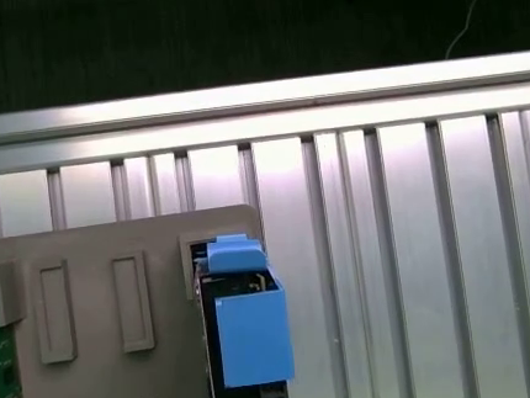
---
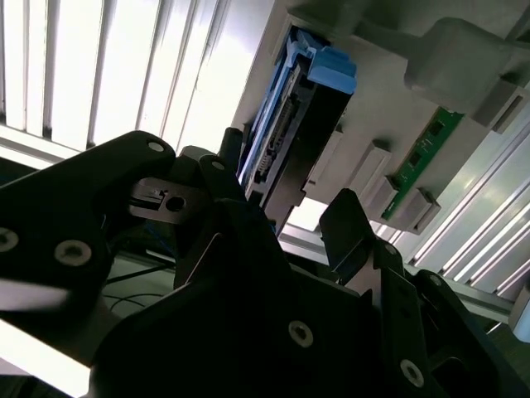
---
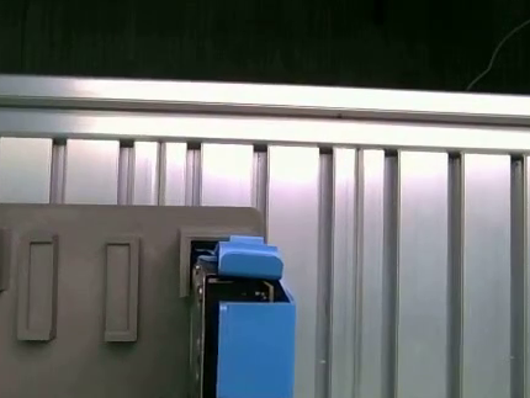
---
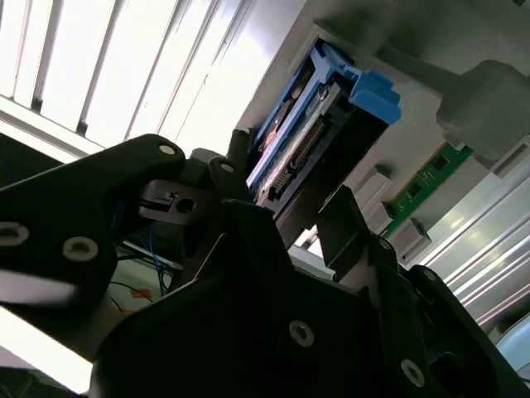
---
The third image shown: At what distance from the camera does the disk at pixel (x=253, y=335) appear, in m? 0.127
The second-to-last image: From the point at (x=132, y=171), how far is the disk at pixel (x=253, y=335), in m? 0.180
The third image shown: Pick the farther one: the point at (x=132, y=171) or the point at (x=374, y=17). point at (x=374, y=17)
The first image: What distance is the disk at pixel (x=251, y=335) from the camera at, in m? 0.139
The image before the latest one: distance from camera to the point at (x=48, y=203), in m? 0.266
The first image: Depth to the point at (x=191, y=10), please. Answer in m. 1.125
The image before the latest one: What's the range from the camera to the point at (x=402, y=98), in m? 0.307
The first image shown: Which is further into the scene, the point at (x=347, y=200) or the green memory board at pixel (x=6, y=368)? point at (x=347, y=200)
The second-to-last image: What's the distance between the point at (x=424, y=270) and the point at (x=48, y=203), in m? 0.225
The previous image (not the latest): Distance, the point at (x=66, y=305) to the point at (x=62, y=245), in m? 0.033
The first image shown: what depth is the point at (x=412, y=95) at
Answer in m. 0.322
